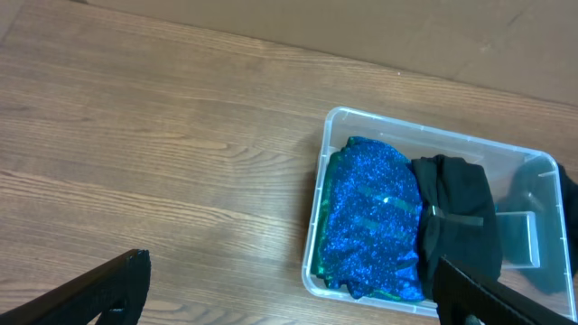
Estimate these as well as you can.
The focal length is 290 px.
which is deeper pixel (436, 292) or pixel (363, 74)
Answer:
pixel (363, 74)
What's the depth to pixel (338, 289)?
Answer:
roughly 38.8 centimeters
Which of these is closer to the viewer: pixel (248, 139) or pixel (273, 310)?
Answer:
pixel (273, 310)
